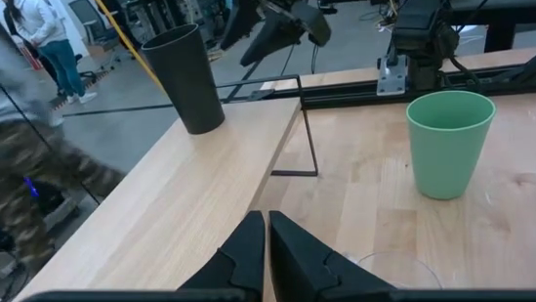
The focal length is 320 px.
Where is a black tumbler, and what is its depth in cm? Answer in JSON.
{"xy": [174, 51], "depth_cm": 37.3}
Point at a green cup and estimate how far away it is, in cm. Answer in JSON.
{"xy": [450, 115], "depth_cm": 39.3}
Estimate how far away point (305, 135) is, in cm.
63.0
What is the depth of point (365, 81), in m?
0.689
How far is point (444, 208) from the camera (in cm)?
40.4
